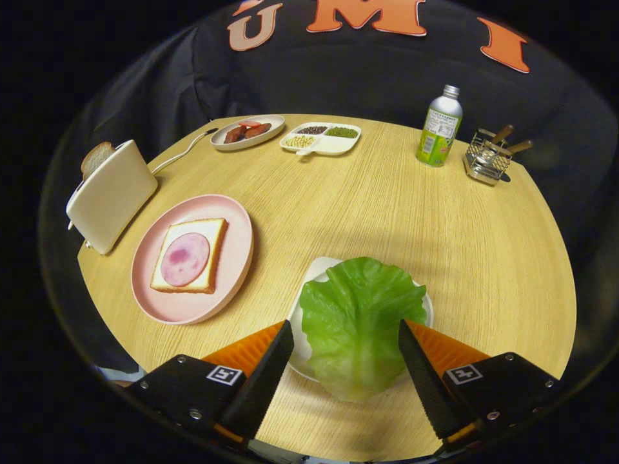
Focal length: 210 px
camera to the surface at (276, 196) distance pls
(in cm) 32.7cm from the camera.
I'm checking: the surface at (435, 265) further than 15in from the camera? No
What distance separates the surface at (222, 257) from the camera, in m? The depth is 0.252m.
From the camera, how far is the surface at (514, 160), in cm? 39.3cm or so.
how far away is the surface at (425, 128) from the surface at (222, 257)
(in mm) They're about 410mm apart.
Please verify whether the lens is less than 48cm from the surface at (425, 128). Yes
